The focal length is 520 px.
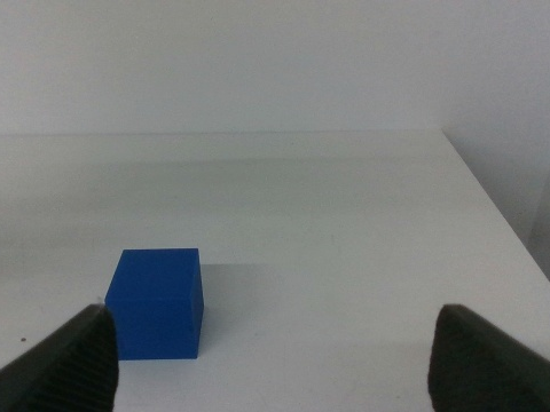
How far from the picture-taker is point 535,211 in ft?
2.28

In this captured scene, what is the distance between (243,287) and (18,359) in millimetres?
290

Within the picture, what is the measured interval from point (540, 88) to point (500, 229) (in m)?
0.25

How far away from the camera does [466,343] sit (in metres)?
0.10

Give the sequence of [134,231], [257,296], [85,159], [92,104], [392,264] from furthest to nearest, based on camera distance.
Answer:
1. [92,104]
2. [85,159]
3. [134,231]
4. [392,264]
5. [257,296]

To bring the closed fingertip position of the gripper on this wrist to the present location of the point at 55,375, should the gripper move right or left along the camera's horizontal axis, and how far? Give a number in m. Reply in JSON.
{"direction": "left", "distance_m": 0.035}

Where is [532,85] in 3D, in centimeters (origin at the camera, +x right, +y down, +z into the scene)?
(29.0, -13.7, 61.1)

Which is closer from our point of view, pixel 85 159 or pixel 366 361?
pixel 366 361

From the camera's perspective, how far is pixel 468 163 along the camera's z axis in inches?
25.91

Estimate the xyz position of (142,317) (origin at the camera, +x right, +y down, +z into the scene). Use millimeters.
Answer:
(-75, 64, 290)

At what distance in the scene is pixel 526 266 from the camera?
403 mm

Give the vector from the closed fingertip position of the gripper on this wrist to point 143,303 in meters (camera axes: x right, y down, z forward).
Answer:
(-0.072, 0.022, 0.166)

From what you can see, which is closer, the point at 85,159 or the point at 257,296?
the point at 257,296

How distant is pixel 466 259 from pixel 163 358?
0.792ft

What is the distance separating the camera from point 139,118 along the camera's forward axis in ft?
2.01

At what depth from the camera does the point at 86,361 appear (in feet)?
0.31

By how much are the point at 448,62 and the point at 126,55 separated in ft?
1.18

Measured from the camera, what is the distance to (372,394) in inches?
11.62

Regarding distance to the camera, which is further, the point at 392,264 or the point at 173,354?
the point at 392,264

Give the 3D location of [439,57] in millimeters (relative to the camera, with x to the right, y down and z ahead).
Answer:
(181, -164, 592)

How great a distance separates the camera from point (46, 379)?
8.0cm

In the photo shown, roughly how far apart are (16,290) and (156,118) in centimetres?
30.0

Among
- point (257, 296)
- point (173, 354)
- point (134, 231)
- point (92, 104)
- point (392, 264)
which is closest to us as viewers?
point (173, 354)

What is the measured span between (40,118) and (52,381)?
0.59 m

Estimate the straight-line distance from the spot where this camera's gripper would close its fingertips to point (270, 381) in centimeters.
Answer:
19.4

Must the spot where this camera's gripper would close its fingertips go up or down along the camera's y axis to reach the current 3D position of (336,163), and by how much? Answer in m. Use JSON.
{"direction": "up", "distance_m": 0.078}

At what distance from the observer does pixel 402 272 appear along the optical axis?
39.2cm
